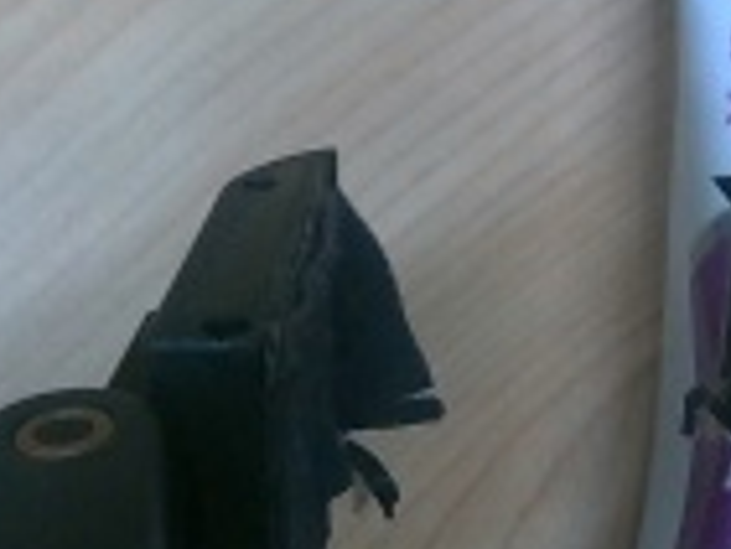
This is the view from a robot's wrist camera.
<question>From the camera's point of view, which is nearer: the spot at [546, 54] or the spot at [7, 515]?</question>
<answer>spot at [7, 515]</answer>
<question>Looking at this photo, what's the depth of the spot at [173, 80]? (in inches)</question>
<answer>7.1</answer>
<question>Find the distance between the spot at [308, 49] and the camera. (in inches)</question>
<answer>7.1</answer>
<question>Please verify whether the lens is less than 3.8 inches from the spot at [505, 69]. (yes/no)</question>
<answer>no</answer>
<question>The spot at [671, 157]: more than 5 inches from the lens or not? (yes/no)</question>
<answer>yes</answer>
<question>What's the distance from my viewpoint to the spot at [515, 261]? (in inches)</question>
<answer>6.8</answer>
